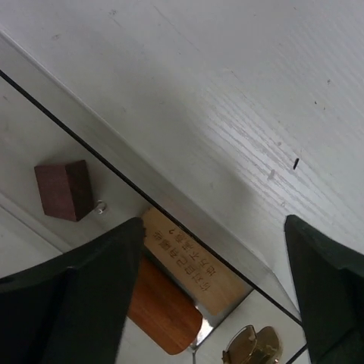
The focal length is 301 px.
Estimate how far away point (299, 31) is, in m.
0.174
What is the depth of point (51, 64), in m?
0.162
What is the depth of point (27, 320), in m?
0.063
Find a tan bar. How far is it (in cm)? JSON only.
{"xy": [195, 274], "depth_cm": 17.9}
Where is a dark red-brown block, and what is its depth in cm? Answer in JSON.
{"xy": [63, 189], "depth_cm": 15.8}
